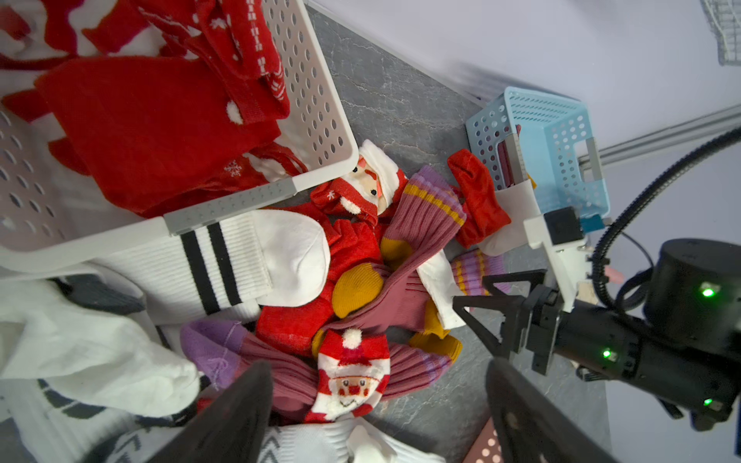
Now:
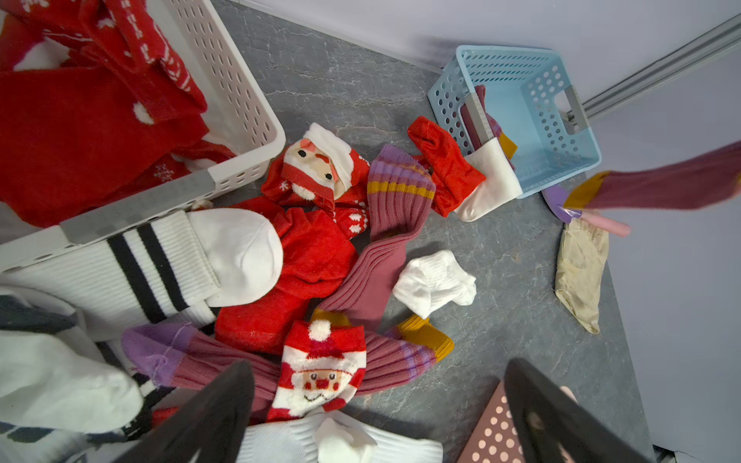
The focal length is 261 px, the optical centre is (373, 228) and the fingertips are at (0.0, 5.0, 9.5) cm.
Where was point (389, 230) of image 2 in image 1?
[420, 247]
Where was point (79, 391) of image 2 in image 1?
[152, 377]
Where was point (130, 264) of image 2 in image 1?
[195, 254]
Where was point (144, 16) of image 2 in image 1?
[265, 30]
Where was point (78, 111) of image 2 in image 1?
[179, 102]
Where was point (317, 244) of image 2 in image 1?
[357, 254]
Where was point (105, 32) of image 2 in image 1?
[218, 33]
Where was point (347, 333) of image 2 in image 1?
[375, 342]
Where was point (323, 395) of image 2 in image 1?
[355, 401]
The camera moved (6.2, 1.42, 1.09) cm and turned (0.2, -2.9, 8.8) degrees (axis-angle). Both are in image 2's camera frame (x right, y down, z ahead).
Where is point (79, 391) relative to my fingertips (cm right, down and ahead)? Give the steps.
Same point in image 1: (152, 377)
Lens distortion: small
With the camera's turn undone = (152, 377) rotated by (-0.2, 2.9, -8.8) degrees = (197, 403)
Disparity in x = 197 - 79 = 118 px
Pixels from centre = 197 - 373 = -176 px
Depth = (focal length * move right - pixels from centre * move ahead) / disparity = (261 * 6.2 - (-176) * 1.09) / 118 = (1618.2 - (-191.84)) / 118 = 1810.04 / 118 = 15.3 cm
Right of the camera ~ -17.3 cm
Down from the camera ~ 9.0 cm
Offset = (right, down, depth) - fingertips = (-17.3, 9.0, 15.3) - (0.0, 5.0, 9.5) = (-17.3, 4.0, 5.8) cm
Would the fingertips close on that exact spot? no
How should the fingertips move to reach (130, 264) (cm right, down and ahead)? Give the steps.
Same point in image 1: (195, 254)
Lens distortion: small
With the camera's turn undone = (195, 254) rotated by (-0.2, 2.9, -8.8) degrees = (219, 279)
Disparity in x = 219 - 130 = 89 px
Pixels from centre = 219 - 373 = -154 px
Depth = (focal length * move right - pixels from centre * move ahead) / disparity = (261 * 6.2 - (-154) * 1.09) / 89 = (1618.2 - (-167.86)) / 89 = 1786.06 / 89 = 20.1 cm
Right of the camera ~ -18.8 cm
Down from the camera ~ 2.6 cm
Offset = (right, down, depth) - fingertips = (-18.8, 2.6, 20.1) - (0.0, 5.0, 9.5) = (-18.8, -2.4, 10.6) cm
Would the fingertips close on that exact spot? no
